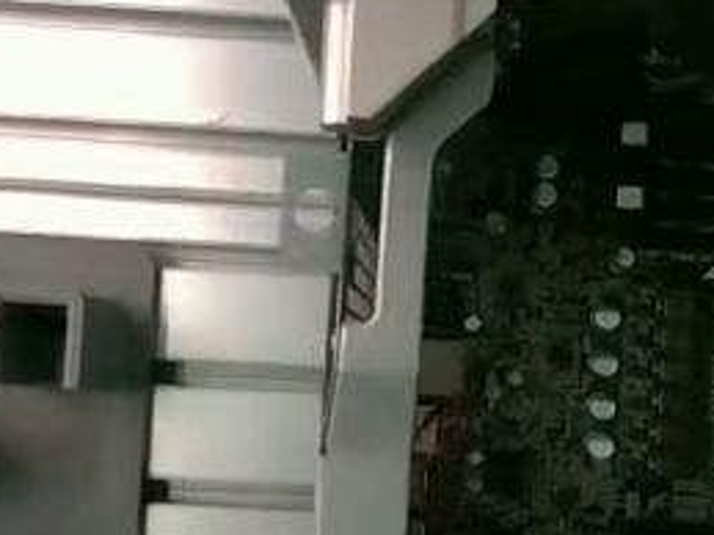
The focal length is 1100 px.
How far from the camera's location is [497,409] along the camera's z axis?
0.35 metres

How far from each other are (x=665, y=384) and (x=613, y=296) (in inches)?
1.30

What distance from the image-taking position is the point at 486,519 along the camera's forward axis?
34.2 cm

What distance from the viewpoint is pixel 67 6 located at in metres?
0.39

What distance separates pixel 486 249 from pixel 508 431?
5.9cm

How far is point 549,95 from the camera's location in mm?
346

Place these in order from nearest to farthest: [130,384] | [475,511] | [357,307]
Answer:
1. [357,307]
2. [475,511]
3. [130,384]

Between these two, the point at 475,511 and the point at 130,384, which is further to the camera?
the point at 130,384

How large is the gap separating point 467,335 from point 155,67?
5.59 inches

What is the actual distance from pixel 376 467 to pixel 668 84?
0.617 feet

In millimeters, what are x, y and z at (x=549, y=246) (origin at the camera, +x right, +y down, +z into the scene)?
(63, -7, 351)

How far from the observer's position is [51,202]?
15.22 inches

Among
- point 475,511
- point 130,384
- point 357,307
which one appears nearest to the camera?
point 357,307

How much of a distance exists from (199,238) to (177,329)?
32 mm

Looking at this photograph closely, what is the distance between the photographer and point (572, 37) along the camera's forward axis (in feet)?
0.97

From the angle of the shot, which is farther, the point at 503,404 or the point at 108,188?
the point at 108,188

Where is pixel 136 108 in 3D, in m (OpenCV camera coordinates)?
(-0.074, -0.053, 0.388)

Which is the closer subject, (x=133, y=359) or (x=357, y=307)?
(x=357, y=307)

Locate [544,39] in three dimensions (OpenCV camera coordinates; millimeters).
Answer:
(52, -62, 301)

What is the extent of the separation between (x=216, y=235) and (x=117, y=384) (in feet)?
0.20

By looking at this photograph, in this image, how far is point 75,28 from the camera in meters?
0.39

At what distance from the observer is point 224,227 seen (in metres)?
0.38

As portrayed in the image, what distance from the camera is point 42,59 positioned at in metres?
0.39
